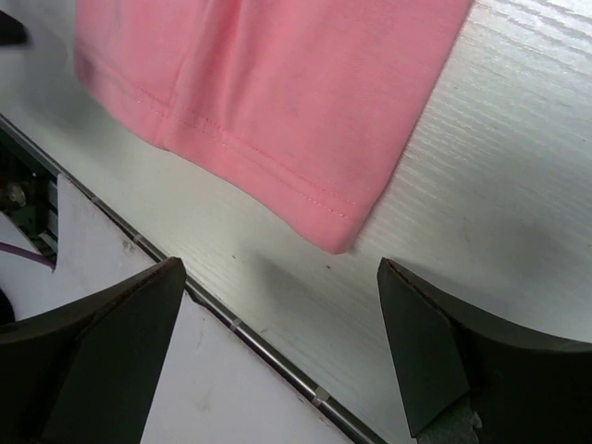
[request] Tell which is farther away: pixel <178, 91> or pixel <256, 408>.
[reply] pixel <256, 408>
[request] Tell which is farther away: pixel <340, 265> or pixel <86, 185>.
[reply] pixel <86, 185>
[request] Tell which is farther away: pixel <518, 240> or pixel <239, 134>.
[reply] pixel <239, 134>
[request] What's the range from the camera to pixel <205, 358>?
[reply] 9.4 inches
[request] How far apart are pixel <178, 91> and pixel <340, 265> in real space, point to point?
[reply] 4.6 inches
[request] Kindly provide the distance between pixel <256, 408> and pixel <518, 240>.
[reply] 7.0 inches
